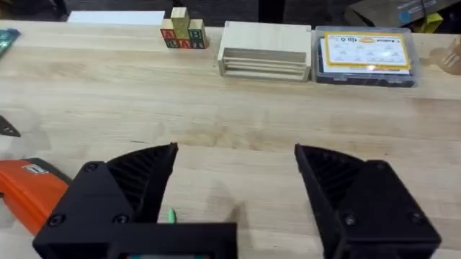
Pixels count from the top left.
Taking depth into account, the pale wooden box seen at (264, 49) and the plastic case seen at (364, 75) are 201 mm apart.
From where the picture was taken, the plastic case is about 514 mm away.
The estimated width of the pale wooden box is 119 mm.
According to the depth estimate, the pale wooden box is 534 mm from the camera.
